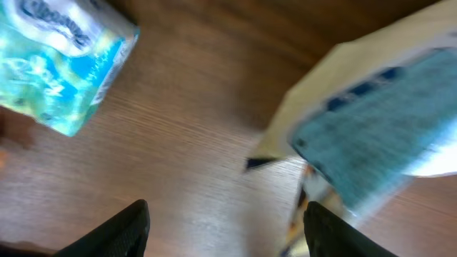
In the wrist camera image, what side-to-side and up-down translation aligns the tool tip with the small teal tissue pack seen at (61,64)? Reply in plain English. Depth aside, aligning with the small teal tissue pack seen at (61,64) needs a move of 8.0 cm left and 5.3 cm up.
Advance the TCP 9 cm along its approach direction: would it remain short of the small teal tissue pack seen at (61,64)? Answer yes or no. no
